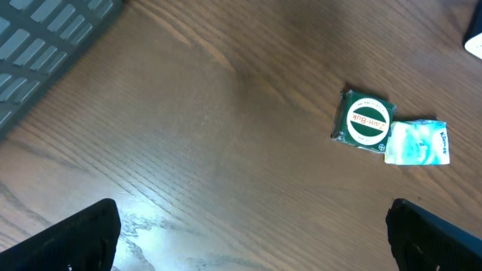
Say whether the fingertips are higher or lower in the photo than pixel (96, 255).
Higher
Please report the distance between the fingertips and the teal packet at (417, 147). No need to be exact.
Roughly 31 centimetres
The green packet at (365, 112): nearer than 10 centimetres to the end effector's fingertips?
Nope
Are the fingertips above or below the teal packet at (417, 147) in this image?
Below
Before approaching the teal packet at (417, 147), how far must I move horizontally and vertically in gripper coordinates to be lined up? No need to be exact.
Right 20 centimetres, then down 11 centimetres
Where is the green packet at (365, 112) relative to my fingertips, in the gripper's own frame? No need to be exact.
Right 14 centimetres, then down 7 centimetres, then forward 23 centimetres
